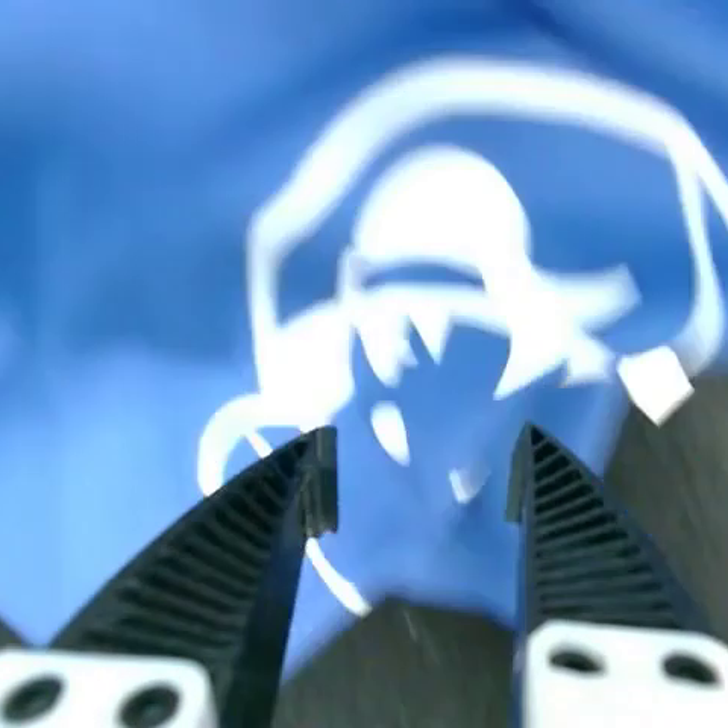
### Pulling the blue fabric at 152,170 toward the side edge of the photo it's farthest from: left or right?
Right.

### Rotating the image by a half turn, which half holds the small white tag at 654,378, right or left?
Left.

